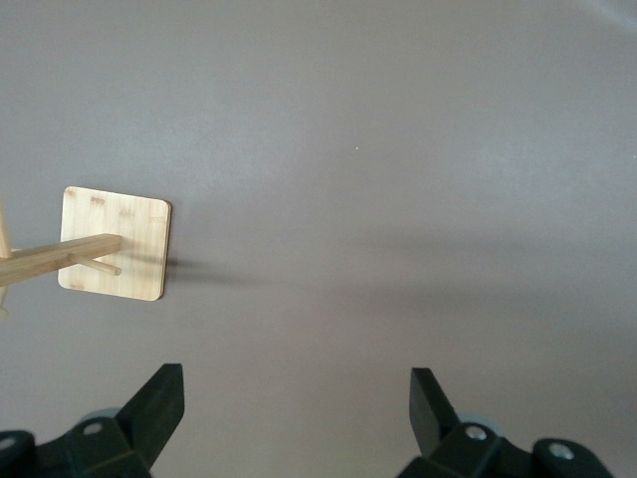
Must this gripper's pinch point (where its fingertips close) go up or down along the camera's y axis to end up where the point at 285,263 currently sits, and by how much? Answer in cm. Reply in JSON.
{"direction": "up", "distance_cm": 3.0}

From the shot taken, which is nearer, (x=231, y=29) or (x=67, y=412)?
(x=231, y=29)

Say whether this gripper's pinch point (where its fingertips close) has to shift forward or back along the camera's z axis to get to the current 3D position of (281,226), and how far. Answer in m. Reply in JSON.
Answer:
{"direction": "forward", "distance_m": 0.441}

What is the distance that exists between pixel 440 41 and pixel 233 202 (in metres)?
0.40

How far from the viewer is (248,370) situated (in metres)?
0.63

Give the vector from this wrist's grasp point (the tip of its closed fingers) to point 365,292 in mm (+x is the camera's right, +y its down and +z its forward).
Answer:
(81, 16, 456)

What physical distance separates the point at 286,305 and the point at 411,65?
417 mm

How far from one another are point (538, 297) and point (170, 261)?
1.957 ft

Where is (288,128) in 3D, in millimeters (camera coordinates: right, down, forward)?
(-51, -174, 586)

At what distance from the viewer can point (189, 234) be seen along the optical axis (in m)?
0.60

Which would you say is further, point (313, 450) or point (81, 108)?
point (313, 450)

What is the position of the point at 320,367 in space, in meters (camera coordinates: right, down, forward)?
(-0.001, 0.205, 0.635)

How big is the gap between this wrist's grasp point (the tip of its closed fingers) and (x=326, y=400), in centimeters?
51.9

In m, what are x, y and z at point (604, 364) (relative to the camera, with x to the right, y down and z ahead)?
(0.474, 0.204, 0.641)

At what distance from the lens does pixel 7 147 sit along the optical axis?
0.58 m

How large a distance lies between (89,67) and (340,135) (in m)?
0.39

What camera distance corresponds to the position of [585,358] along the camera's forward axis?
639 mm

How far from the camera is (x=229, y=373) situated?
24.99 inches

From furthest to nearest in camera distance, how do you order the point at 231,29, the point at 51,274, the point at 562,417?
the point at 562,417 → the point at 51,274 → the point at 231,29

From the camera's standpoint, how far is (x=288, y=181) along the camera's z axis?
0.60 metres

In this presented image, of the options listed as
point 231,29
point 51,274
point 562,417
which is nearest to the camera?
point 231,29

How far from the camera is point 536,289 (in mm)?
623

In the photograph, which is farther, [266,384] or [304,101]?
[266,384]

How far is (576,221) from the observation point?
610 mm

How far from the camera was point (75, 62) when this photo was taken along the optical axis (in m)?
0.57

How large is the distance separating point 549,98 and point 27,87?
79.1cm

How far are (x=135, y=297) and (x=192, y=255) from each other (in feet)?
0.36
